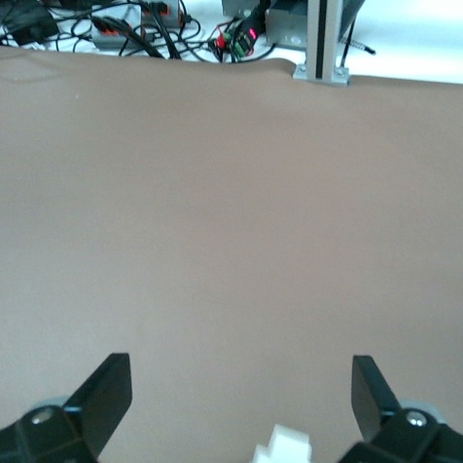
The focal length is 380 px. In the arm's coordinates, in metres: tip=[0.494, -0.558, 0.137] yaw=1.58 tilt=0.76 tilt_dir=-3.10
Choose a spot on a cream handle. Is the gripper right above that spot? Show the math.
Cream handle: pixel (280, 447)
Going straight down, the gripper lands at: (261, 439)
Gap right in the image ≈ 0.014 m
Gap up in the image ≈ -0.009 m
Image right, in the arm's axes = (cos(yaw), sin(yaw)) = (cos(1.58), sin(1.58)) = (-0.009, 1.000)
Image up, in the arm's axes = (-sin(yaw), cos(yaw)) = (-1.000, -0.009)
Move = gap right · image right + gap up · image up = 0.014 · (-0.009, 1.000) + (-0.009) · (-1.000, -0.009) = (0.009, 0.014) m
Target = tip + move = (0.494, -0.558) + (0.009, 0.014) = (0.503, -0.544) m
Distance to move = √(0.009² + 0.014²) = 0.017 m
Lined up (within 0.02 m)? 0.017 < 0.02, so yes
